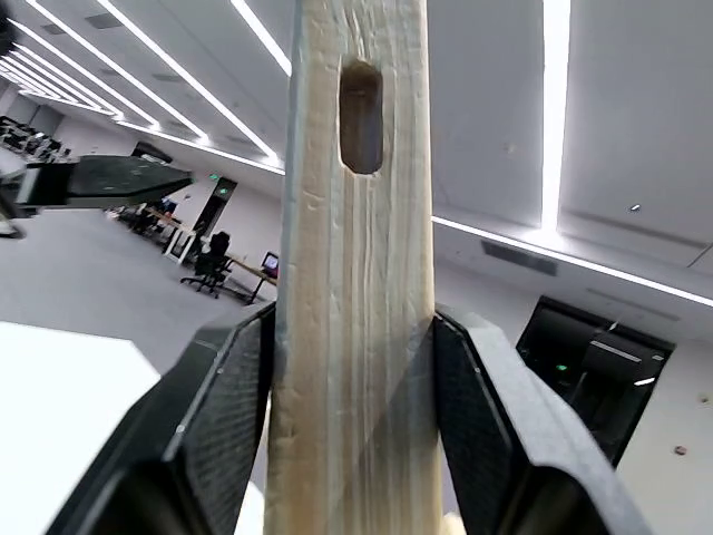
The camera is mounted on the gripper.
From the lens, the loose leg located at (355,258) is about 8.7 centimeters away.
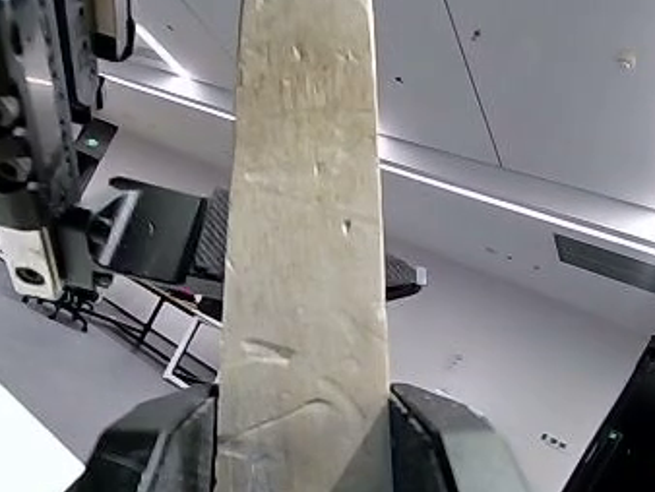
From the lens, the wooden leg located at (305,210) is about 11.0 centimeters away.
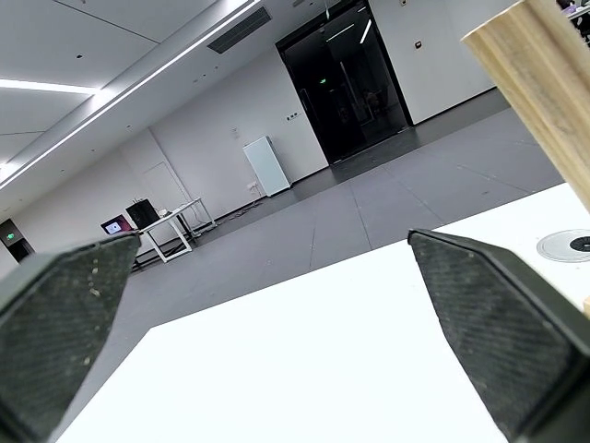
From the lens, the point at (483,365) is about 6.5 centimeters away.
